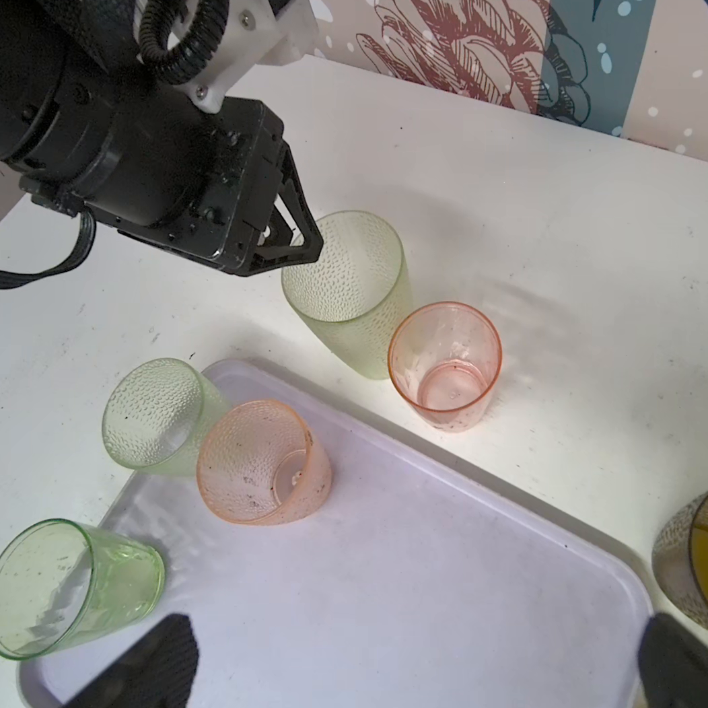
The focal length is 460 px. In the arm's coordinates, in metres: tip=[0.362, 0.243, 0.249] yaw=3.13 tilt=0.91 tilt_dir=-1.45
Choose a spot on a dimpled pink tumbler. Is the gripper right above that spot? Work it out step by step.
Dimpled pink tumbler: pixel (264, 462)
Spot straight below the gripper: (473, 609)
Error right in the image ≈ -0.152 m
Error up in the image ≈ 0.096 m
Image right, in the arm's axes = (cos(yaw), sin(yaw)) = (cos(3.13), sin(3.13)) = (-1.000, 0.012)
Image up, in the arm's axes = (-sin(yaw), cos(yaw)) = (-0.012, -1.000)
Move = error right * image right + error up * image up = -0.152 * (-1.000, 0.012) + 0.096 * (-0.012, -1.000) = (0.151, -0.098) m
Goal = tip + move = (0.362, 0.243) + (0.151, -0.098) = (0.513, 0.145) m
Length of the move = sqrt(0.151^2 + (-0.098)^2) = 0.180 m
Lined up (within 0.02 m)? 0.180 >= 0.02, so no
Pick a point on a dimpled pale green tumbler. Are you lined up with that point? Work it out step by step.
Dimpled pale green tumbler: pixel (155, 412)
Spot straight below the gripper: (473, 609)
Error right in the image ≈ -0.233 m
Error up in the image ≈ 0.129 m
Image right, in the arm's axes = (cos(yaw), sin(yaw)) = (cos(3.13), sin(3.13)) = (-1.000, 0.012)
Image up, in the arm's axes = (-sin(yaw), cos(yaw)) = (-0.012, -1.000)
Move = error right * image right + error up * image up = -0.233 * (-1.000, 0.012) + 0.129 * (-0.012, -1.000) = (0.231, -0.132) m
Goal = tip + move = (0.362, 0.243) + (0.231, -0.132) = (0.593, 0.111) m
Length of the move = sqrt(0.231^2 + (-0.132)^2) = 0.266 m
Lined up (within 0.02 m)? 0.266 >= 0.02, so no
